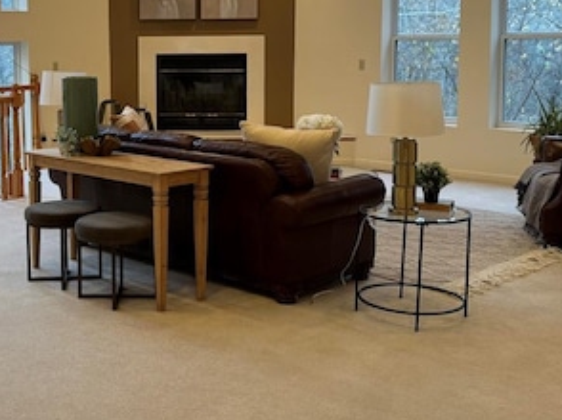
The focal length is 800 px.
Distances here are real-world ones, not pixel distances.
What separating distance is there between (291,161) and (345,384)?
124 cm

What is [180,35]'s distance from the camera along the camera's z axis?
873 centimetres

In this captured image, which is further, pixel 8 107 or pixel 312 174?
pixel 8 107

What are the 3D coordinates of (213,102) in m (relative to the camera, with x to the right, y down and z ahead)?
(-0.77, -1.22, 9.00)

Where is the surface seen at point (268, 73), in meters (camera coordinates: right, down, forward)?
(-0.14, -1.54, 9.03)

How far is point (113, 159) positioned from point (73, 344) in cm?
113

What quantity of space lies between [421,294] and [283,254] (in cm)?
84

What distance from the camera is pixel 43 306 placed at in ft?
13.0

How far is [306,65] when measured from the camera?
9088mm

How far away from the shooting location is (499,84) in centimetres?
794

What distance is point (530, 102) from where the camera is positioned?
7.81m

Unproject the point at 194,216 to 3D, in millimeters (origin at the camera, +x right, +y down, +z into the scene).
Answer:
(-456, 34, 4195)

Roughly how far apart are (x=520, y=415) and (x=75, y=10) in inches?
259

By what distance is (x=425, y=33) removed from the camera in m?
8.35

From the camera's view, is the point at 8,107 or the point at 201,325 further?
the point at 8,107

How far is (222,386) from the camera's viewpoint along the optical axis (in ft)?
10.3

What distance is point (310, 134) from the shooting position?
4241 millimetres

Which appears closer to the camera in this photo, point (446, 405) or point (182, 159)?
point (446, 405)

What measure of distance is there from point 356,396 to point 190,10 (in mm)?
6389

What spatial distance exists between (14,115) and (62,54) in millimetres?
1593

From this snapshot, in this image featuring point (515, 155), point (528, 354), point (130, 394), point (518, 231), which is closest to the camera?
point (130, 394)

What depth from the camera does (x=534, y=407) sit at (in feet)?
10.2

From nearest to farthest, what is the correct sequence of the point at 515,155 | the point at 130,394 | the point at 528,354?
the point at 130,394 < the point at 528,354 < the point at 515,155
